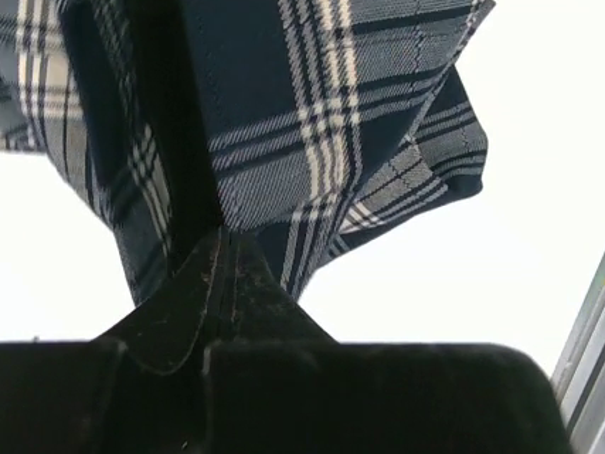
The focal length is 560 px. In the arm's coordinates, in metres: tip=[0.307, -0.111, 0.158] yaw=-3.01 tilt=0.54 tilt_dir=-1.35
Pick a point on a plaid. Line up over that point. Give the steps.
Plaid: pixel (339, 122)
Spot straight below the gripper: (234, 225)
Error right in the image ≈ 0.030 m
Error up in the image ≈ 0.025 m
Image right, in the arm's axes = (cos(yaw), sin(yaw)) = (cos(-3.01), sin(-3.01)) = (-0.991, -0.131)
Image up, in the arm's axes = (-sin(yaw), cos(yaw)) = (0.131, -0.991)
Move = error right × image right + error up × image up = 0.030 × (-0.991, -0.131) + 0.025 × (0.131, -0.991) = (-0.026, -0.029) m
Target = tip + move = (0.307, -0.111) + (-0.026, -0.029) = (0.281, -0.140) m
Distance to move = √((-0.026)² + (-0.029)²) = 0.039 m
Lined up to begin with (within 0.02 m)? 0.039 ≥ 0.02, so no
